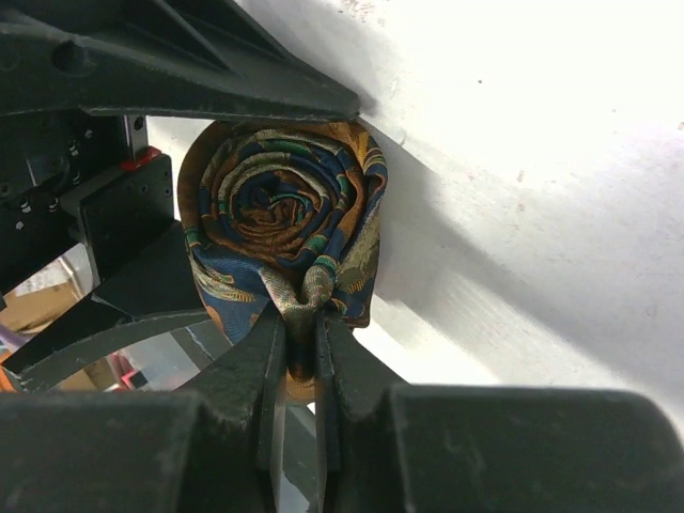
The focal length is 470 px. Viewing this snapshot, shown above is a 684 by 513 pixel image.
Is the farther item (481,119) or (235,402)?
(481,119)

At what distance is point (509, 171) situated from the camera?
12.7cm

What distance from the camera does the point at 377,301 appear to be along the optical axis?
0.20 meters

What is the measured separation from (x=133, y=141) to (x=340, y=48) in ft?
0.31

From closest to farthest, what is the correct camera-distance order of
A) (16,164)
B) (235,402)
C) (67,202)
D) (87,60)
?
(235,402), (87,60), (16,164), (67,202)

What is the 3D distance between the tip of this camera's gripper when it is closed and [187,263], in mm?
79

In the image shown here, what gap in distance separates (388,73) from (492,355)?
0.10 metres

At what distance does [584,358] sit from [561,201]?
0.162ft

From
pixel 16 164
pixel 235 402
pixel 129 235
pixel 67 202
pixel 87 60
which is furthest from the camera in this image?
pixel 129 235

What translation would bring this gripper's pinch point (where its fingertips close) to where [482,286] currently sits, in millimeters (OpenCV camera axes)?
(59, -8, 4)

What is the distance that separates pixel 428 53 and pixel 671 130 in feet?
0.20

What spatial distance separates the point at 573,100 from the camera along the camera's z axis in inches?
4.23

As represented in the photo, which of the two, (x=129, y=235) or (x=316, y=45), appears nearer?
(x=316, y=45)

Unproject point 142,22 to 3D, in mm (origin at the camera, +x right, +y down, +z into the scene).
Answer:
(-60, -70, 134)

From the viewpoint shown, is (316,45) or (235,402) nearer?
(235,402)

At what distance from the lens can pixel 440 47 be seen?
12.3 centimetres

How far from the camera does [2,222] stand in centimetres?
15.0

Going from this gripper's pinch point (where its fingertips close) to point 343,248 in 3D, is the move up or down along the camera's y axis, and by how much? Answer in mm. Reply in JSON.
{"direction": "up", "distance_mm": 20}

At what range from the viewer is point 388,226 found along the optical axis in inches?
6.74

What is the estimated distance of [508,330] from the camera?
155mm

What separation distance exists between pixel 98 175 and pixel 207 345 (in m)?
0.26

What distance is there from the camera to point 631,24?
9.4 centimetres

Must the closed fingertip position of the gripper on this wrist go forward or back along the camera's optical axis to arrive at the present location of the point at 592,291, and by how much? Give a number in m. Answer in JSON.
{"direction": "back", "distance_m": 0.022}

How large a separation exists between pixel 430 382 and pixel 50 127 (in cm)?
17.1

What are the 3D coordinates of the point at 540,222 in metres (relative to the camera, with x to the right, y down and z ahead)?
(0.053, -0.009, 0.128)

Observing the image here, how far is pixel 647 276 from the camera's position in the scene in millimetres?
115

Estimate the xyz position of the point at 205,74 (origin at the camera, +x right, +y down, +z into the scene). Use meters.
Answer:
(-0.038, -0.051, 0.126)
